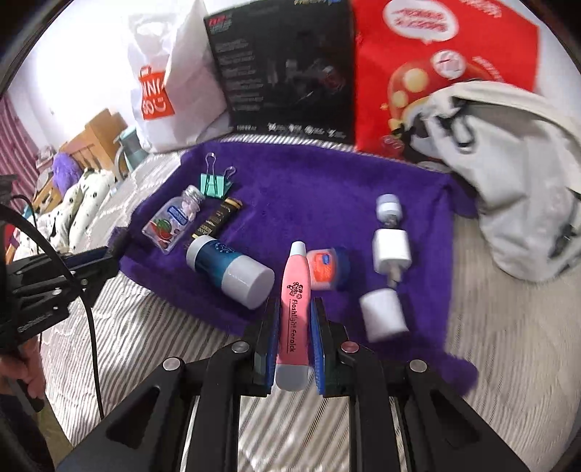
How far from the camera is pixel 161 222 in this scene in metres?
0.208

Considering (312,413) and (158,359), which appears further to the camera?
(158,359)

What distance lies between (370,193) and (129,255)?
27.8cm

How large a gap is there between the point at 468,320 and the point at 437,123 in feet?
0.614

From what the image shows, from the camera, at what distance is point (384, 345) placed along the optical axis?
0.480 feet

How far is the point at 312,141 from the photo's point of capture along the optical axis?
31.3cm

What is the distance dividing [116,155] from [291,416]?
0.624 metres

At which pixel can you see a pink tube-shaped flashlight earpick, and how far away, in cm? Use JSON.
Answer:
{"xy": [295, 309], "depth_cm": 11.1}

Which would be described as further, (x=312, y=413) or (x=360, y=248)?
(x=360, y=248)

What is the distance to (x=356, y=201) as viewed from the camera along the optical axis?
0.228 m

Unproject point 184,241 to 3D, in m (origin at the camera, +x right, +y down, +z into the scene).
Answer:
(-0.124, -0.006, 0.229)

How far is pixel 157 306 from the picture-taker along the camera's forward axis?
19.5 cm

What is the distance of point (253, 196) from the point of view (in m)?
0.252

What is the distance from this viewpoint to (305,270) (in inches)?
5.00

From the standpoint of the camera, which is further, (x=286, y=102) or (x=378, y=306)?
(x=286, y=102)

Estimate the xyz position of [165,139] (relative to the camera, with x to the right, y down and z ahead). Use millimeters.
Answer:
(-241, -200, 328)

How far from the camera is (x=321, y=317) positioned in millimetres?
96

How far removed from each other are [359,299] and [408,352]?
59 mm
